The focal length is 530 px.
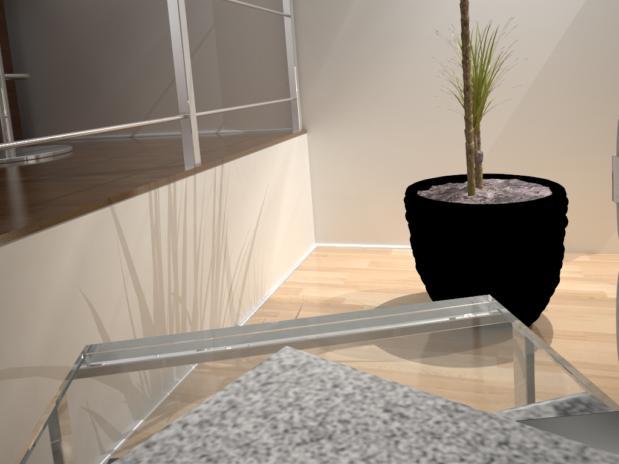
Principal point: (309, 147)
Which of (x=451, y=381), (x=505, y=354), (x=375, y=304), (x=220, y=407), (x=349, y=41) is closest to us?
(x=220, y=407)

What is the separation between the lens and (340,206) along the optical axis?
198 centimetres

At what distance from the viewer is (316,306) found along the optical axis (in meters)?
1.49

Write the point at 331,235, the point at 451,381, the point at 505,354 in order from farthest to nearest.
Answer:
1. the point at 331,235
2. the point at 505,354
3. the point at 451,381

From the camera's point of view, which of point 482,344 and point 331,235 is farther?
point 331,235

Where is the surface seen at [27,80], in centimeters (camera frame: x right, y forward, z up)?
(-125, 235, 30)

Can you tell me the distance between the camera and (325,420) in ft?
0.68

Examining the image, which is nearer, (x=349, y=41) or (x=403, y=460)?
(x=403, y=460)

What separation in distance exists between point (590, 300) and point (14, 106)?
2.26m

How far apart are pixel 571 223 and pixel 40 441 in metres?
1.73

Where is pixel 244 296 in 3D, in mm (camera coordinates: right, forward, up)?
(-176, 1435, -406)

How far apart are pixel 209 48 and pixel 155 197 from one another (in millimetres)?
1103

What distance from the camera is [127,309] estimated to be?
97cm

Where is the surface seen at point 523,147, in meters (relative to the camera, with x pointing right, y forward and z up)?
(0.71, 1.75, 0.00)

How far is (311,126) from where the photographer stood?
197cm

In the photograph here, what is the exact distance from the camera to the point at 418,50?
1.81 m

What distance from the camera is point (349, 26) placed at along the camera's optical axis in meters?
1.87

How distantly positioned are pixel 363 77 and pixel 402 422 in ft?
5.66

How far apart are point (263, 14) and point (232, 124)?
0.44 metres

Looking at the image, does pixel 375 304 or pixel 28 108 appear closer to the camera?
pixel 375 304

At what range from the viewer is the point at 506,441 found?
0.61 feet

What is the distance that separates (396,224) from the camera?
192 centimetres

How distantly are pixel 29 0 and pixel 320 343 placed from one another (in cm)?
234
